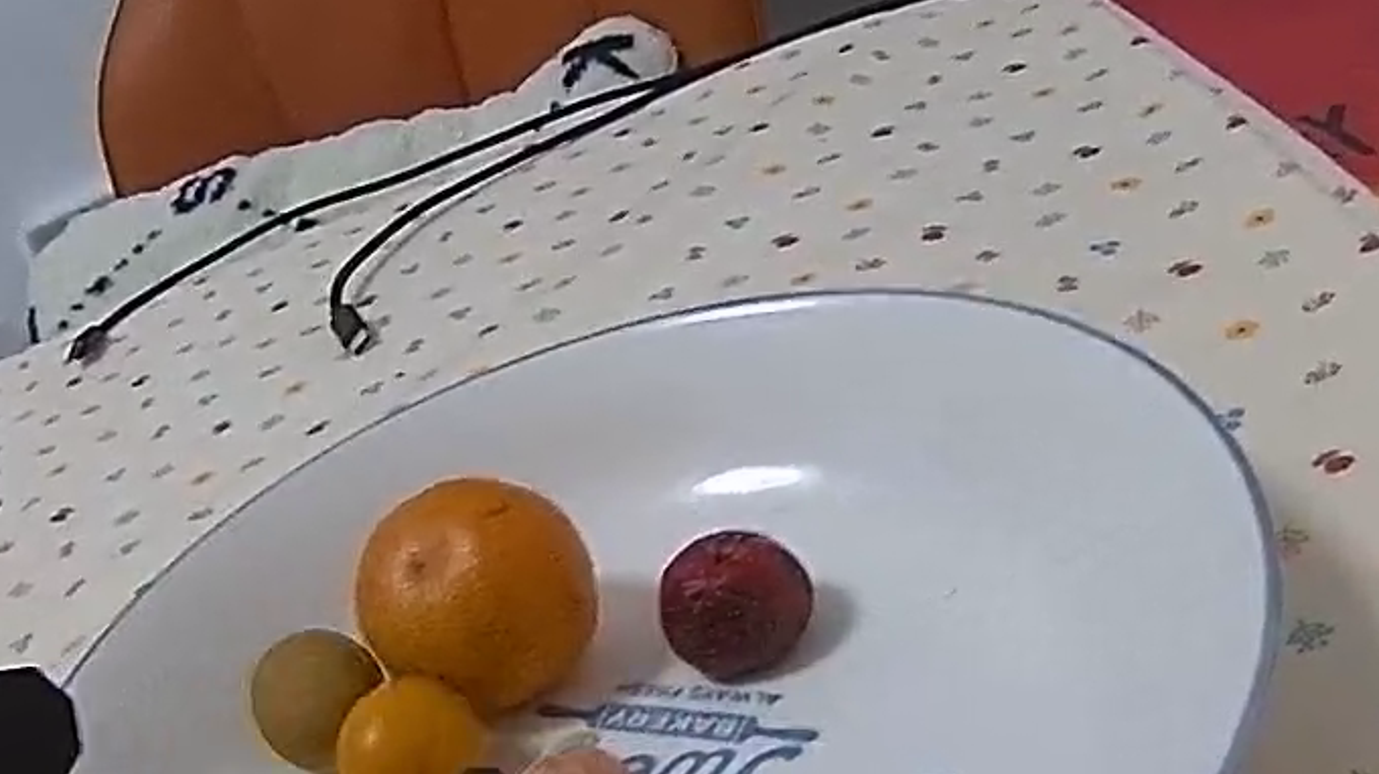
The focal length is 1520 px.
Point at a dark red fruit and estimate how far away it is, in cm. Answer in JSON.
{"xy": [735, 594], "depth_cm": 25.1}
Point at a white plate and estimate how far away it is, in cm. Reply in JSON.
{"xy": [1027, 529], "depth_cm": 24.8}
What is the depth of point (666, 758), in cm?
24.7
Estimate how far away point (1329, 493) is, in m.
0.253
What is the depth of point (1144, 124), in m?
0.410
